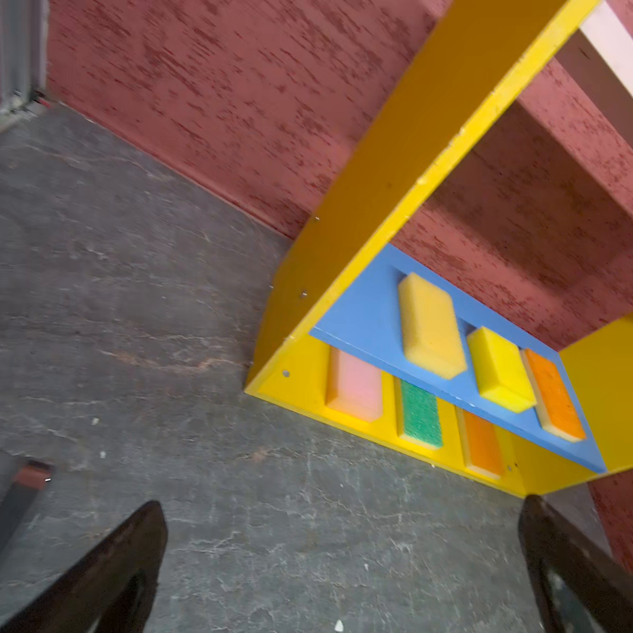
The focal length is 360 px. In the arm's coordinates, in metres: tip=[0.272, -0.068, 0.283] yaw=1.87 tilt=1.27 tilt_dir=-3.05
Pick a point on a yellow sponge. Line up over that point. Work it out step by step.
Yellow sponge: pixel (432, 344)
Going straight down, the gripper lands at: (132, 617)
Offset right in the image ~ 0.190 m
Offset up in the image ~ 0.205 m
Image right, in the arm's axes = (cos(yaw), sin(yaw)) = (cos(1.87), sin(1.87)) = (-0.295, 0.956)
Image up, in the arm's axes = (-sin(yaw), cos(yaw)) = (-0.956, -0.295)
Move = offset right * image right + offset up * image up = 0.190 * (-0.295, 0.956) + 0.205 * (-0.956, -0.295) = (-0.252, 0.121) m
Goal = tip + move = (0.272, -0.068) + (-0.252, 0.121) = (0.020, 0.053) m
Distance to move = sqrt((-0.252)**2 + 0.121**2) = 0.280 m
Lined up to begin with (within 0.02 m)? 0.280 >= 0.02, so no
